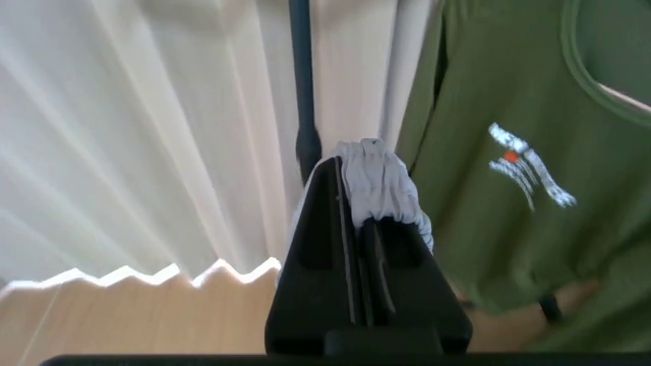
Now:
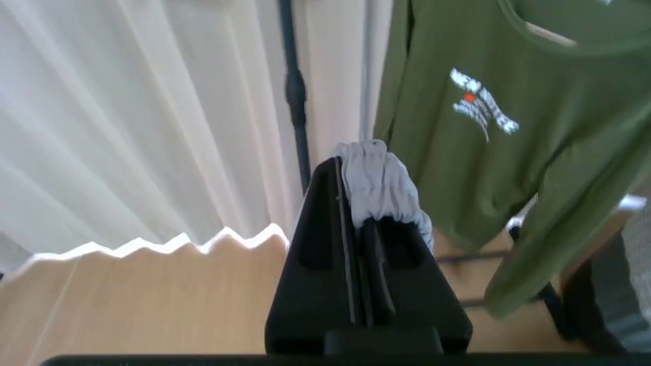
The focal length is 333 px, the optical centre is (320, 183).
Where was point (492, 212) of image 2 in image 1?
[528, 285]
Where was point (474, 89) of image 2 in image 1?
[518, 149]
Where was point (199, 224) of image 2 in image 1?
[191, 256]
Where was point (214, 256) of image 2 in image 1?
[206, 289]
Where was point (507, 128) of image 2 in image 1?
[559, 200]
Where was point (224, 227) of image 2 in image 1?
[218, 259]
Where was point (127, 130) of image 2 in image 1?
[112, 162]
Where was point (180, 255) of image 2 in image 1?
[170, 287]
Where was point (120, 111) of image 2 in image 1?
[103, 143]
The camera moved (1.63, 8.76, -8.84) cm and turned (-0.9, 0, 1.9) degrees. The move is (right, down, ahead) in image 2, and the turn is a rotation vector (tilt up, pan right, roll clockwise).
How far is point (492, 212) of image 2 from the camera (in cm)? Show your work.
Same point in image 1: (528, 285)
Lens distortion: small
Without the rotation = (528, 285) rotated by (0.9, 0, -1.9) degrees = (530, 272)
Parallax in y = 272 - 212 = 60 px
Pixels from centre = 272 - 183 = 89 px
Depth = (focal length * move down - pixels from centre * move ahead) / parallax = (333 * 8.76 - 89 * (-8.84)) / 60 = (2917.08 - (-786.76)) / 60 = 3703.84 / 60 = 61.7 cm
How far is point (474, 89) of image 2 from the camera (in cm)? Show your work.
Same point in image 1: (518, 149)
Lens distortion: small
Without the rotation = (518, 149) rotated by (0.9, 0, -1.9) degrees = (517, 137)
Parallax in y = 137 - 89 = 48 px
Pixels from centre = 137 - 183 = -46 px
Depth = (focal length * move down - pixels from centre * move ahead) / parallax = (333 * 8.76 - (-46) * (-8.84)) / 48 = (2917.08 - 406.64) / 48 = 2510.44 / 48 = 52.3 cm
